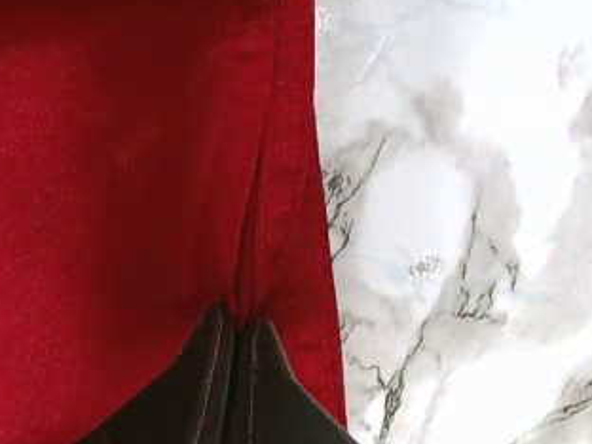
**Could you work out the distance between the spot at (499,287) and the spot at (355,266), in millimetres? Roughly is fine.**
36 mm

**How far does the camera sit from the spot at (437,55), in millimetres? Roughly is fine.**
142 mm

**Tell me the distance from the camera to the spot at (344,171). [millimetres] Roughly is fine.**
148 mm

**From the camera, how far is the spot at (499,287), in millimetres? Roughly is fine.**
169 mm

